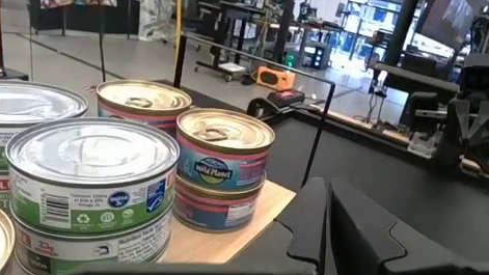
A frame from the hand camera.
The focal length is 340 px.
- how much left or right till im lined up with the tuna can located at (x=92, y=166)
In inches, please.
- left 4.4in
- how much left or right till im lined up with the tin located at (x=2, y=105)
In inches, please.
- left 7.6in
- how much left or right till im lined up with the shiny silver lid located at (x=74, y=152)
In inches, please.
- left 5.0in
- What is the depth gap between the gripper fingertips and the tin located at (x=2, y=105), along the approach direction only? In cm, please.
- 10.8cm
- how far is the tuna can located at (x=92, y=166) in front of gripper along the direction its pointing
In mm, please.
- 59mm
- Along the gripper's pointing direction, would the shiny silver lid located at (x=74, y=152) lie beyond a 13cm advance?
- no
